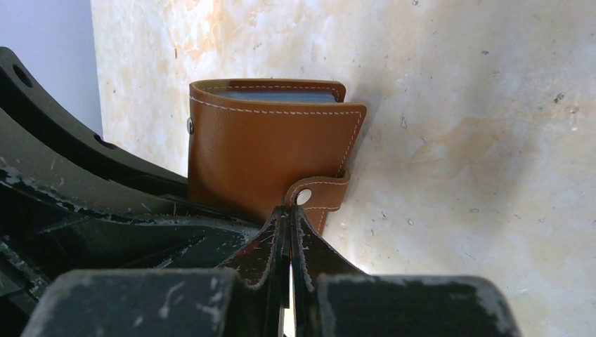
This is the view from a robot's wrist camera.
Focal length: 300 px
* **measured depth of the spot at pixel column 301, row 272 (mm):** 73
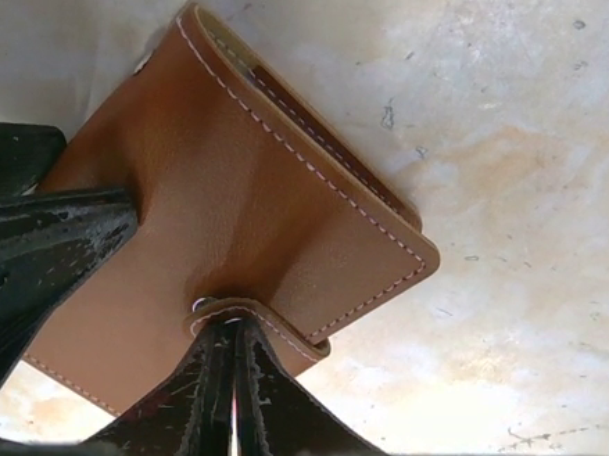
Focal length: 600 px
* **measured depth of the spot at pixel column 427, row 69 (mm):** 126
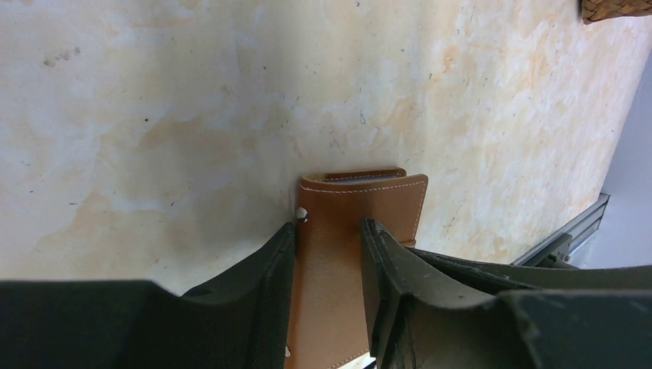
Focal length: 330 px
* **measured depth of the spot at pixel column 96, row 135 (mm):** 96
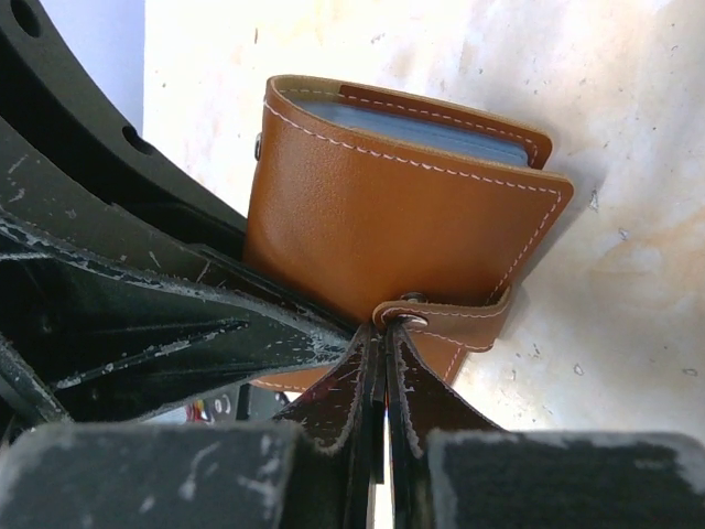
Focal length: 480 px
* **measured depth of the spot at pixel column 530, row 362 (mm):** 140
